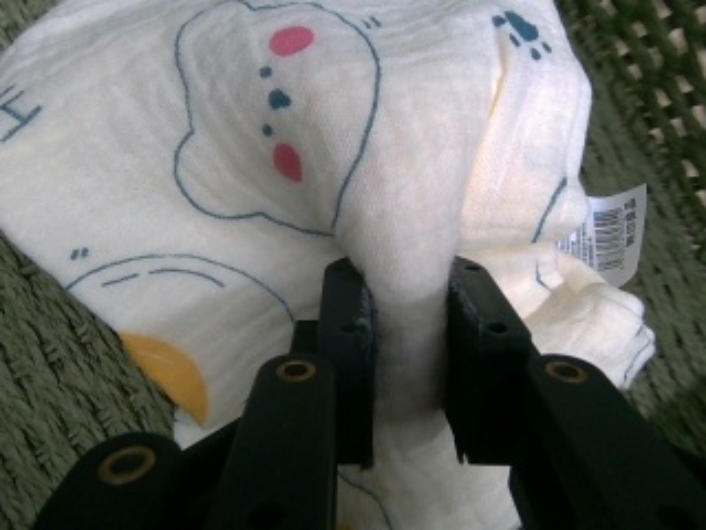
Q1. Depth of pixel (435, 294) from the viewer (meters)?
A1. Looks like 0.088m.

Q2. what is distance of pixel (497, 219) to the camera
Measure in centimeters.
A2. Its depth is about 10.0cm.

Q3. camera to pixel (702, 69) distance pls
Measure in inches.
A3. It's roughly 5.8in from the lens.

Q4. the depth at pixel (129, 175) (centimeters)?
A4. About 9.7cm.

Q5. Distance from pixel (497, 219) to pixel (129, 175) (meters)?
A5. I get 0.076m.

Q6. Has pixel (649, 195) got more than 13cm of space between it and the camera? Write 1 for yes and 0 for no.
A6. 1

